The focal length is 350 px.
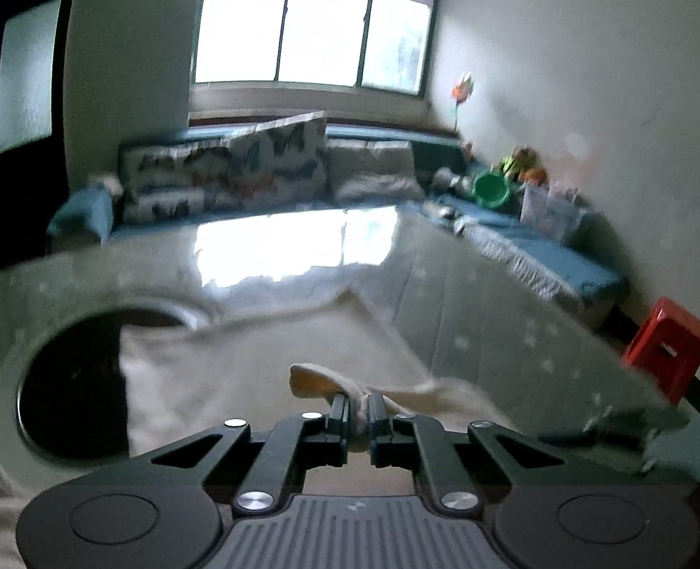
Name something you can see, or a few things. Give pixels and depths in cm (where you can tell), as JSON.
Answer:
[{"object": "cream garment", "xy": [270, 361], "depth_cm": 32.3}, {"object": "red stool", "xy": [664, 349]}, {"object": "grey quilted table", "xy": [498, 343], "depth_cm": 39.4}, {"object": "cushioned bench", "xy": [242, 182], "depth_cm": 175.0}, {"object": "bright window", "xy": [309, 32]}]

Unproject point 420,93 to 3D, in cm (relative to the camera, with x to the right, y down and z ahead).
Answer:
(65.4, -182.4, 291.4)

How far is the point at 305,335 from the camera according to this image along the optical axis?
1.188 feet

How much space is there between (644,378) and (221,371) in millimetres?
546

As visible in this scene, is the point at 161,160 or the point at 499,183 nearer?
the point at 161,160

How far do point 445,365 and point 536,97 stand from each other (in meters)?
2.358

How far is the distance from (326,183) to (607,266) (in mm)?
1747

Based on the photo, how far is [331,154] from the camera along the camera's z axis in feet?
6.448

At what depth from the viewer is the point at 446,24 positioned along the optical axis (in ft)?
7.902

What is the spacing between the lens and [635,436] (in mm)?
177

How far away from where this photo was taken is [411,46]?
2633 millimetres

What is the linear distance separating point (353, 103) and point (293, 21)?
89.7 centimetres

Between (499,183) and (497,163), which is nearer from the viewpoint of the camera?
(499,183)

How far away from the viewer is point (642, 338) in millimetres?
1010

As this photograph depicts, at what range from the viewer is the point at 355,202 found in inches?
74.88

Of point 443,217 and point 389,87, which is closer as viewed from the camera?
point 443,217

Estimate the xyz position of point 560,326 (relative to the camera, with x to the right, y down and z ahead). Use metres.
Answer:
(0.311, 0.056, 0.445)

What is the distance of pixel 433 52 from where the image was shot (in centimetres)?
266.2
